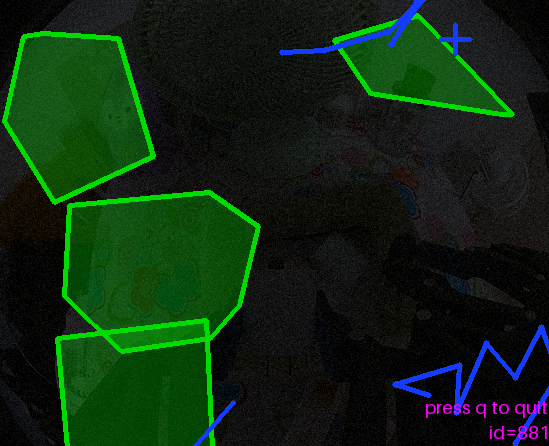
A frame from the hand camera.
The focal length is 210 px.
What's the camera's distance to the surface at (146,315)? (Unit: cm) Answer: 23.1 centimetres
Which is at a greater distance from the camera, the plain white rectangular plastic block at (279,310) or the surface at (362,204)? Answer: The surface at (362,204)
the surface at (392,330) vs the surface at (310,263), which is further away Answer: The surface at (310,263)
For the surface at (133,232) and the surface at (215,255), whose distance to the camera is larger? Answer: The surface at (133,232)
